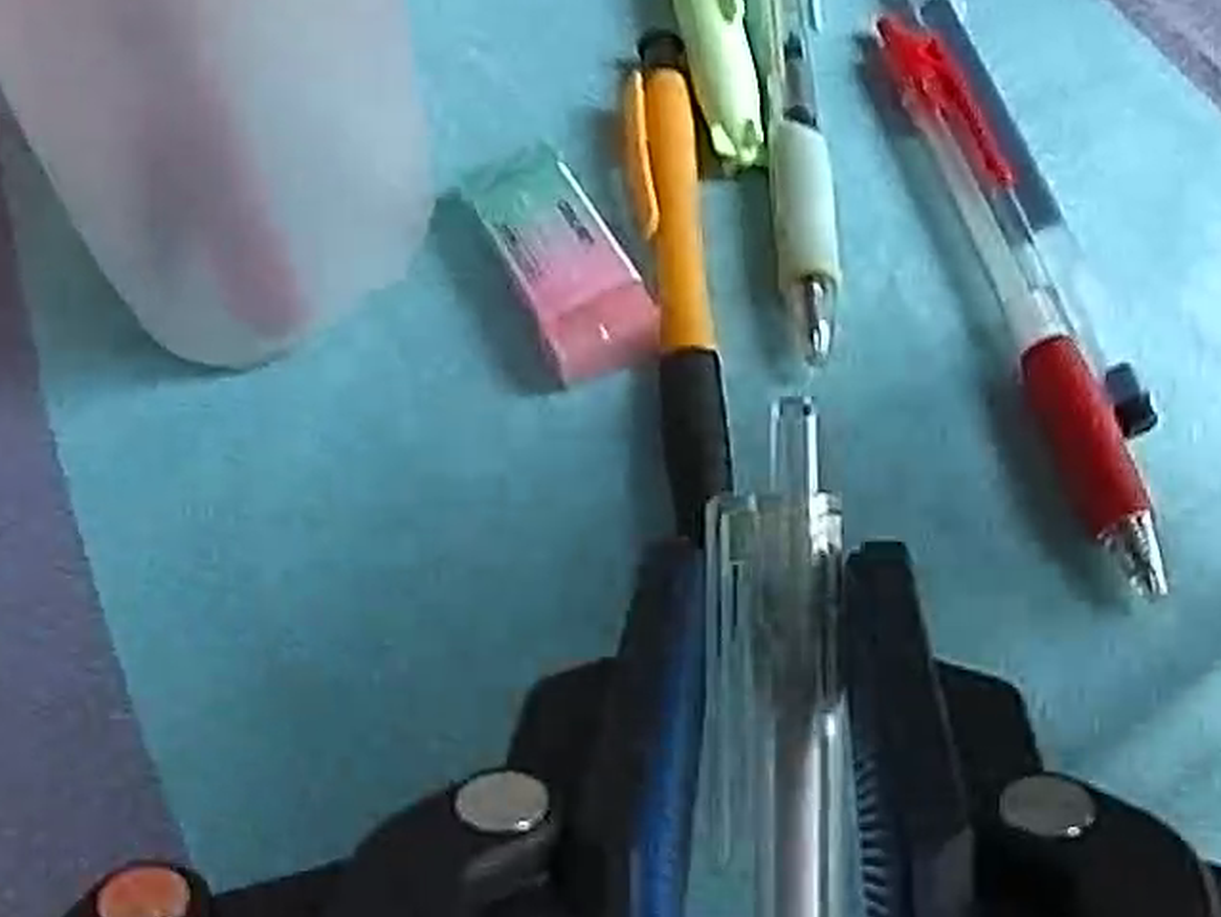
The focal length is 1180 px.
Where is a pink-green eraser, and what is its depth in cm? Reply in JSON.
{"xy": [565, 261], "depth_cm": 20.3}
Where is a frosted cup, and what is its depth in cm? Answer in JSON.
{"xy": [211, 69], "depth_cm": 14.6}
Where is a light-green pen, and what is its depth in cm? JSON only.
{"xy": [804, 184], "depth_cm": 22.0}
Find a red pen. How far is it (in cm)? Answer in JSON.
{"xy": [1024, 280], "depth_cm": 22.1}
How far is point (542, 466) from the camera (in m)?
0.19
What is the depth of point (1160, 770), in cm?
16.6
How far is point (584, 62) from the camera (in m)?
0.25
